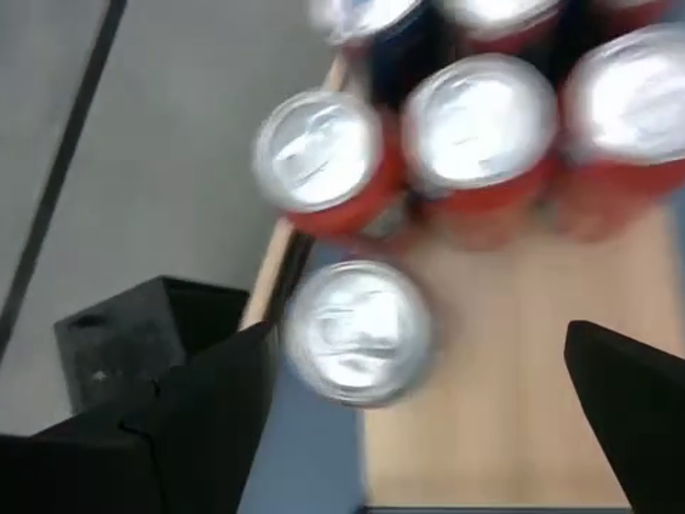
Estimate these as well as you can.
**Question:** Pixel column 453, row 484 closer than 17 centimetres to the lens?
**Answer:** no

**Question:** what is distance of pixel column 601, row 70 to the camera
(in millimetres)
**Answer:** 172 millimetres

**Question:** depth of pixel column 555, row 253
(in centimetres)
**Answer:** 28.6 centimetres

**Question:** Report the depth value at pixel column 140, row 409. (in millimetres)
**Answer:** 67 millimetres

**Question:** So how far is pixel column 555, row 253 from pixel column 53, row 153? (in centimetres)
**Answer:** 181.0 centimetres

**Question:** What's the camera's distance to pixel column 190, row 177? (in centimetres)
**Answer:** 146.4 centimetres

